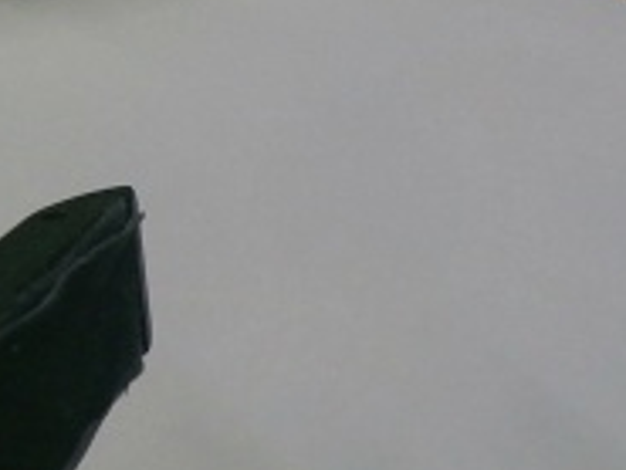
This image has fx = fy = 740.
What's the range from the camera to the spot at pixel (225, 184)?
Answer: about 26.4 centimeters
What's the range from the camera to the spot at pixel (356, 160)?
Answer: about 27.8 centimeters
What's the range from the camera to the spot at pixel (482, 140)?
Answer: about 29.2 centimeters
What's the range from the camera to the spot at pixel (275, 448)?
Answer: about 18.1 centimeters
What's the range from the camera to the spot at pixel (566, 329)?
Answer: about 21.2 centimeters
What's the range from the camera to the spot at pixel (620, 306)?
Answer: about 21.9 centimeters
